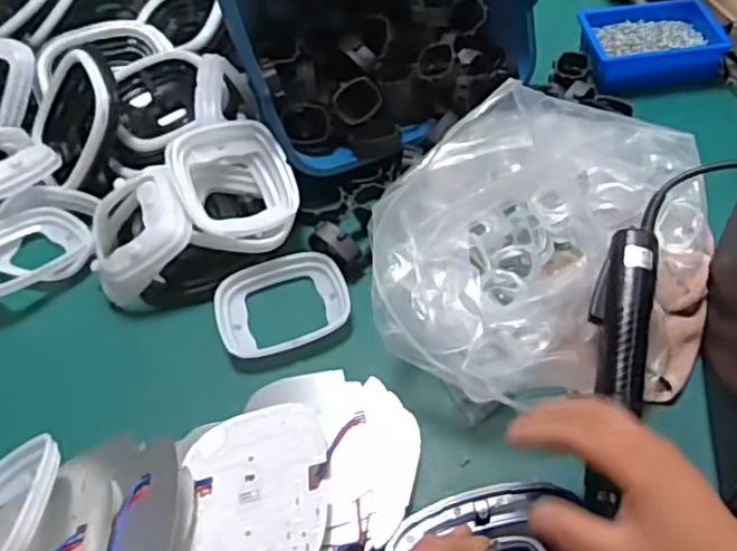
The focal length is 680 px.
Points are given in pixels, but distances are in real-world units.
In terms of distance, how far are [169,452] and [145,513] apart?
4.1cm

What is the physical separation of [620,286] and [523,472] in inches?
6.08

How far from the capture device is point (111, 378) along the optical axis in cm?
62.0

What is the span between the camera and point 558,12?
888 millimetres

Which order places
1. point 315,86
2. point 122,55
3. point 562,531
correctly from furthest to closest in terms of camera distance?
point 122,55 → point 315,86 → point 562,531

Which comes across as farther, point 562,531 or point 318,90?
point 318,90

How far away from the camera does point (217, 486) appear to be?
48.8cm

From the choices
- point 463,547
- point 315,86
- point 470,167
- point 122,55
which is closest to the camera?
point 463,547

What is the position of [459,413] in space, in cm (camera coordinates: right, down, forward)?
(7.1, 10.3, 51.2)

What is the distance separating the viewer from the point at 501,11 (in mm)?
684

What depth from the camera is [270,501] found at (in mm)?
463

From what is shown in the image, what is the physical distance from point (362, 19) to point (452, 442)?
1.342ft

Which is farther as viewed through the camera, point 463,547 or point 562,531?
point 463,547

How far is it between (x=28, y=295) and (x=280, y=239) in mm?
226

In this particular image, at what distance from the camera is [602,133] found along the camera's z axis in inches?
21.69

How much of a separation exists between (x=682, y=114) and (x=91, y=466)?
656 millimetres

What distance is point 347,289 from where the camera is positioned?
1.911ft

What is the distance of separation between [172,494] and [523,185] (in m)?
0.362

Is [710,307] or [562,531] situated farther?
[710,307]

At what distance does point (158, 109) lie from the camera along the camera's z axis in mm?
741

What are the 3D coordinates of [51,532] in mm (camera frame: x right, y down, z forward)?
(-204, 169, 484)

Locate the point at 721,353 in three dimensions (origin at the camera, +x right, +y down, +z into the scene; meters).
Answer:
(0.271, 0.059, 0.492)

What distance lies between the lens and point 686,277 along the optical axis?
510 millimetres
